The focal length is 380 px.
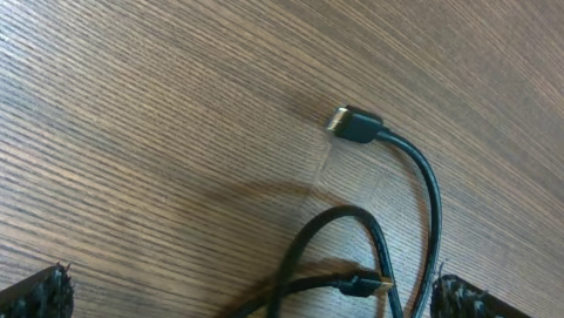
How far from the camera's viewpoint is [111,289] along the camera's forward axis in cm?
15.4

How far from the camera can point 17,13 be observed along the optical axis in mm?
130

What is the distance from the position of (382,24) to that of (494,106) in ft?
0.337

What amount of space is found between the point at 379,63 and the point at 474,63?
7.5cm

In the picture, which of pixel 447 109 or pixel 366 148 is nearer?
pixel 366 148

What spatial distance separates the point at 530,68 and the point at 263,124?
0.203 meters

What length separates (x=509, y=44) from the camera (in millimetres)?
254

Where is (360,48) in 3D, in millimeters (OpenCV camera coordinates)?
(40, -57, 200)

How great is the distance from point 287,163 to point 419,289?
122mm

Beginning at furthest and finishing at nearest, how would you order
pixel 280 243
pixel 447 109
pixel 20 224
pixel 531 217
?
1. pixel 531 217
2. pixel 447 109
3. pixel 280 243
4. pixel 20 224

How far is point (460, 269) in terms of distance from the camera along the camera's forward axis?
252 mm

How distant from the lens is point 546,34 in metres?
0.271

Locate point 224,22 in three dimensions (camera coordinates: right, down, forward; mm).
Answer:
(-25, -60, 165)

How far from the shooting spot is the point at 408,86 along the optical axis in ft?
0.714

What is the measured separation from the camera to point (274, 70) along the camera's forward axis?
7.03 inches

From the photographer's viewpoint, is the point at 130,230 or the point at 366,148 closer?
the point at 130,230

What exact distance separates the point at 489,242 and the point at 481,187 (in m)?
0.040

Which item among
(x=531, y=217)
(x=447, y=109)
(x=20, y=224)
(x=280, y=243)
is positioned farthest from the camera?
(x=531, y=217)

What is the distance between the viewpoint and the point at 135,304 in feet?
0.521

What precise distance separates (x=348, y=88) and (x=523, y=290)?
21.2 centimetres

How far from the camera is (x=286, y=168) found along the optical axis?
18.6 centimetres

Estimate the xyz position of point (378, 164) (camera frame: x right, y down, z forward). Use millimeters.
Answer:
(52, 3, 212)

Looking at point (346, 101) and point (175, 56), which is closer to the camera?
point (175, 56)
